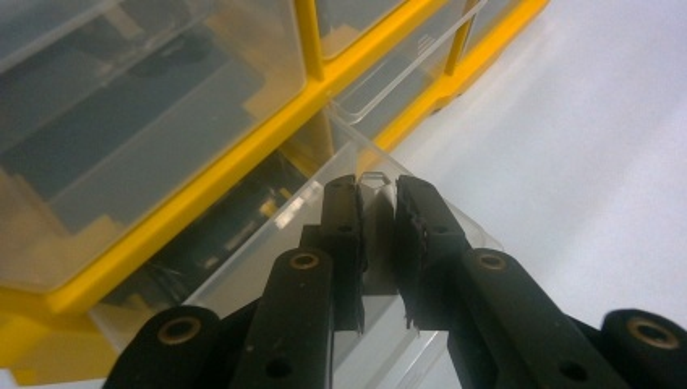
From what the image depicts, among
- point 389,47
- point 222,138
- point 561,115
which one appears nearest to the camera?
point 222,138

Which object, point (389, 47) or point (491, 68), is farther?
point (491, 68)

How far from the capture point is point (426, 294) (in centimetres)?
7.6

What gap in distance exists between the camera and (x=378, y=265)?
9.3 cm

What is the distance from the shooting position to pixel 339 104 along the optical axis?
0.153m

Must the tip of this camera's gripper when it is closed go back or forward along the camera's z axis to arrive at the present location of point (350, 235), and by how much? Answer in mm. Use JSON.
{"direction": "back", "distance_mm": 36}

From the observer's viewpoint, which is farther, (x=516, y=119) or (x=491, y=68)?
(x=491, y=68)

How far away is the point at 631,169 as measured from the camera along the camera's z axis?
0.248m

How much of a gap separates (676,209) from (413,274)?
26.0 cm

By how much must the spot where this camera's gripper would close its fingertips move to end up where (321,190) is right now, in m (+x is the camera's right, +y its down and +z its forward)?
(-0.018, -0.009, 0.026)

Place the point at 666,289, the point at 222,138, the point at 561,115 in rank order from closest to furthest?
the point at 222,138 → the point at 666,289 → the point at 561,115

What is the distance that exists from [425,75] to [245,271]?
17.3 cm

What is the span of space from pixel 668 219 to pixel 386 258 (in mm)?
248

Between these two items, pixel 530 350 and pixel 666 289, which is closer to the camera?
pixel 530 350

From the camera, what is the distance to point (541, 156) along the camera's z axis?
0.255m

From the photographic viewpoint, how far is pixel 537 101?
0.275 metres

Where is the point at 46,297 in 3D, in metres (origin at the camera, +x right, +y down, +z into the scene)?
(-0.092, 0.032, 0.108)

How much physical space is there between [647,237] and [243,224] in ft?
0.870

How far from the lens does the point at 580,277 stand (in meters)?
0.221

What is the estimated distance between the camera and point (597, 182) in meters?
0.246

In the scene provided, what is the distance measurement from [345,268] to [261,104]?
0.075 metres

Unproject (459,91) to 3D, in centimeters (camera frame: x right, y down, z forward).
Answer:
(8.8, -7.8, 26.6)

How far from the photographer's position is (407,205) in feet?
0.295

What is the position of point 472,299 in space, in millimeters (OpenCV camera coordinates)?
(24, 19, 65)

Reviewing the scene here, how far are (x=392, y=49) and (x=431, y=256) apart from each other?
0.372ft

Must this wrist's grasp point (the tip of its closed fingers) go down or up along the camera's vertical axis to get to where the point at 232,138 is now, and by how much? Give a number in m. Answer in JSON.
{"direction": "up", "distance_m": 0.027}

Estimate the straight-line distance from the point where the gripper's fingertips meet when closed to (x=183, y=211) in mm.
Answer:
65
